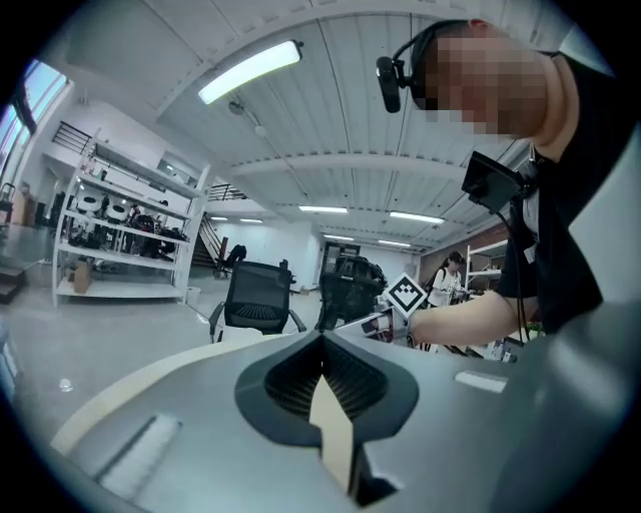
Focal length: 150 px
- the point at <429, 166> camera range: 175.5 cm
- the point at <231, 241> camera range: 529.3 cm
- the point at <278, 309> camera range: 112.5 cm
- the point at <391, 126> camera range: 144.0 cm
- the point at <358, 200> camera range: 358.4 cm
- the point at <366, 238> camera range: 468.3 cm
